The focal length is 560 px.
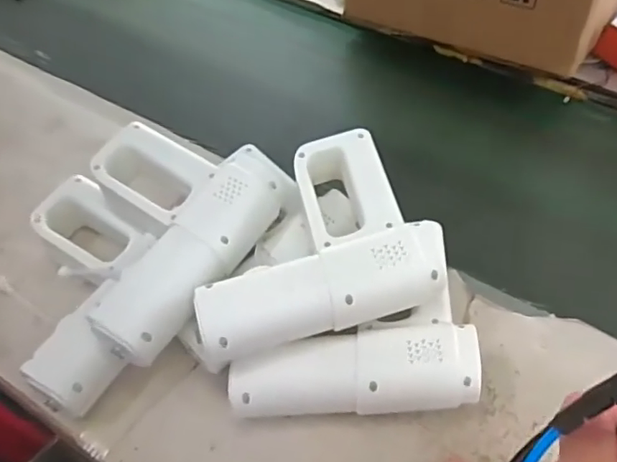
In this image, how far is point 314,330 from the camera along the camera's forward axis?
46.4 cm

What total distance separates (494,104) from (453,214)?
0.18 metres

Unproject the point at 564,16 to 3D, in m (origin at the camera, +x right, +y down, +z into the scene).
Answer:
(0.332, -0.279, 0.708)

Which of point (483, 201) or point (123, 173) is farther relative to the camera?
point (483, 201)

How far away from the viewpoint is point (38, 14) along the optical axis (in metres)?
1.04

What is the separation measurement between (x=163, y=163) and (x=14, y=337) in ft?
0.73

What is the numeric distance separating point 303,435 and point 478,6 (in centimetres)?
61.0

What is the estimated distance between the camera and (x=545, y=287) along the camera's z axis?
33.37 inches

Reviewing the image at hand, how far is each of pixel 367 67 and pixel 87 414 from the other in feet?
2.12

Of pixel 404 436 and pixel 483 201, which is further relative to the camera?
pixel 483 201

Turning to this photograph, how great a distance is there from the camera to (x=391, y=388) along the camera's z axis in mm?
450

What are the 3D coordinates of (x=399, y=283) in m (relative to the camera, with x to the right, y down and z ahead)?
(0.076, 0.043, 0.458)

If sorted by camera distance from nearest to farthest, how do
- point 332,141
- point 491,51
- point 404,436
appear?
point 404,436, point 332,141, point 491,51

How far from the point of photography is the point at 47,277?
59.0 cm

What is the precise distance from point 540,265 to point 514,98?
0.853ft

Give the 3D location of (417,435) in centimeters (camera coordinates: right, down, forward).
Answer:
(9.4, 17.6, 47.5)

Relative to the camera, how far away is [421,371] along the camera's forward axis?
44.9 cm

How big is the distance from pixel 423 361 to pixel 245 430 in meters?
0.17

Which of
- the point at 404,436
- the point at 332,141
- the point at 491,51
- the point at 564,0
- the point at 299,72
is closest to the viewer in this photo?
the point at 404,436

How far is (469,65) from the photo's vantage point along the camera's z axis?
0.88 m

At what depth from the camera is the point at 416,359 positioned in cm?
45.2

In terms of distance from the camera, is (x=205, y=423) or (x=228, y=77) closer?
(x=205, y=423)

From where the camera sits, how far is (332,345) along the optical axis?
465 mm
